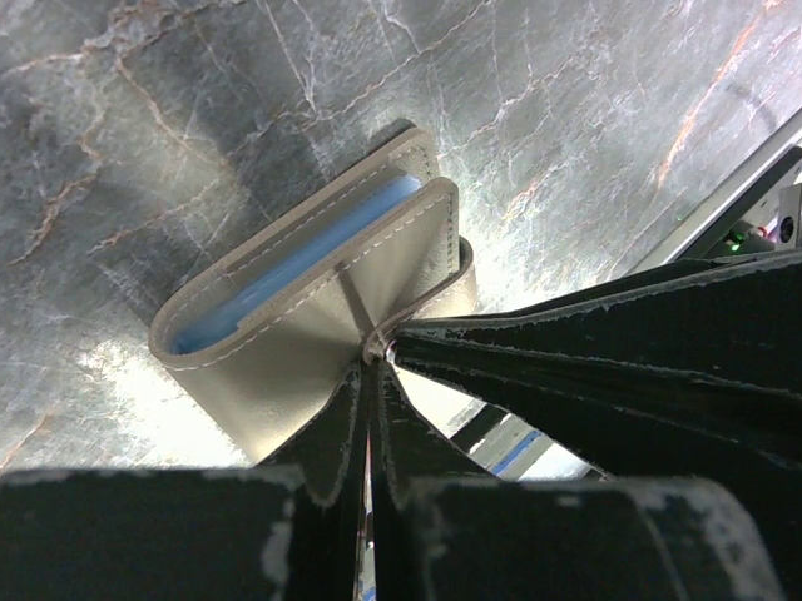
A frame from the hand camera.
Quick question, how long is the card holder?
Approx. 7.3 centimetres.
